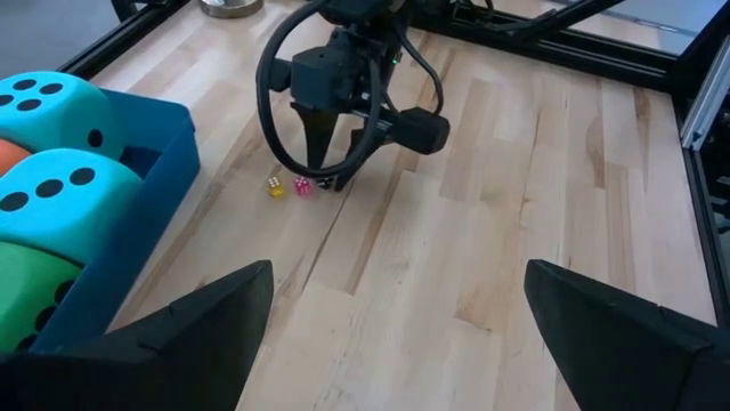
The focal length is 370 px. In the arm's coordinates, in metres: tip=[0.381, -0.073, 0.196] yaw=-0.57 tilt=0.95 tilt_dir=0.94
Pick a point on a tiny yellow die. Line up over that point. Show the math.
Tiny yellow die: at (275, 184)
Going straight down, the gripper lands at: (359, 388)
Offset right in the picture ≈ -0.088 m
Offset up in the picture ≈ 0.189 m
Picture right, in the arm's axes = (cos(yaw), sin(yaw)) = (cos(-0.57), sin(-0.57)) = (0.842, -0.540)
Picture up, in the arm's axes = (-sin(yaw), cos(yaw)) = (0.540, 0.842)
Move = offset right × picture right + offset up × picture up = -0.088 × (0.842, -0.540) + 0.189 × (0.540, 0.842) = (0.028, 0.207) m
Target = tip + move = (0.381, -0.073) + (0.028, 0.207) = (0.409, 0.134) m
Distance to move = √(0.028² + 0.207²) = 0.209 m
Lined up already (within 0.02 m)? 0.209 ≥ 0.02, so no
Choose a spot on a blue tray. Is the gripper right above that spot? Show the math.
Blue tray: at (82, 308)
Going straight down, the gripper lands at: (359, 388)
Offset right in the picture ≈ -0.199 m
Offset up in the picture ≈ 0.042 m
Picture right, in the arm's axes = (cos(yaw), sin(yaw)) = (cos(-0.57), sin(-0.57)) = (0.842, -0.540)
Picture up, in the arm's axes = (-sin(yaw), cos(yaw)) = (0.540, 0.842)
Move = offset right × picture right + offset up × picture up = -0.199 × (0.842, -0.540) + 0.042 × (0.540, 0.842) = (-0.145, 0.143) m
Target = tip + move = (0.381, -0.073) + (-0.145, 0.143) = (0.236, 0.070) m
Distance to move = √((-0.145)² + 0.143²) = 0.204 m
Lined up (within 0.02 m)? 0.204 ≥ 0.02, so no
